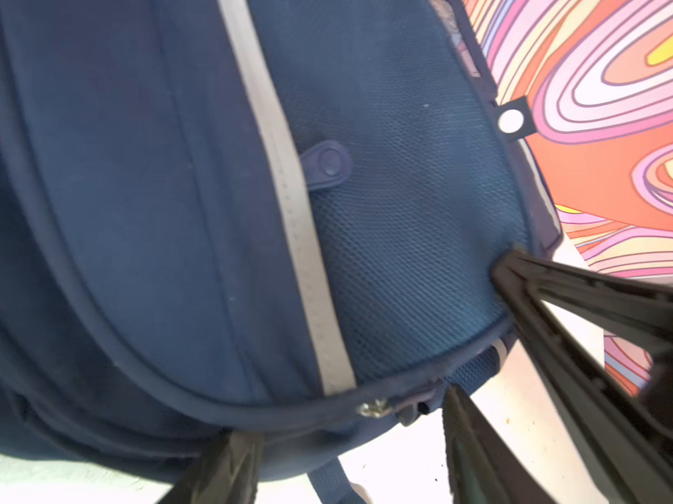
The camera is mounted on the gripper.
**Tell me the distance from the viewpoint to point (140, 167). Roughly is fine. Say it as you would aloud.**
Seven centimetres

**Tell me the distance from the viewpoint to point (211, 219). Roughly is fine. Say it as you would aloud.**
Seven centimetres

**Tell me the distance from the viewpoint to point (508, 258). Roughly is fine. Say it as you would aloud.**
Twelve centimetres

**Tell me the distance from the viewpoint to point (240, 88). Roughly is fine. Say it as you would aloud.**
Seven centimetres

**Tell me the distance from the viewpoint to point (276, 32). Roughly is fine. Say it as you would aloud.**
Nine centimetres

